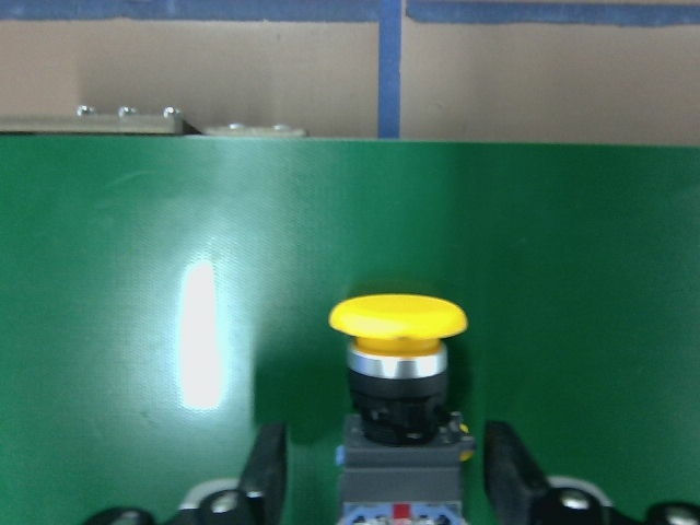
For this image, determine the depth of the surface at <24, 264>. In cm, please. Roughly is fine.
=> 17 centimetres
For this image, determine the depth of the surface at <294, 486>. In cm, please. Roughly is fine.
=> 17 centimetres
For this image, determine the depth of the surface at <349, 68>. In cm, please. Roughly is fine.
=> 23 centimetres
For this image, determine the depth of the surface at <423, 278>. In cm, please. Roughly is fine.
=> 17 centimetres
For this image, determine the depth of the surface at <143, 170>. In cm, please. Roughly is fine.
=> 17 centimetres
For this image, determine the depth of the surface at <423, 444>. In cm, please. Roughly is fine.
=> 15 centimetres
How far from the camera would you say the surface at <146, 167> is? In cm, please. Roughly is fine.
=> 16 centimetres
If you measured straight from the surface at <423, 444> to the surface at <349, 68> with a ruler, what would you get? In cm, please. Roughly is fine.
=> 16 centimetres
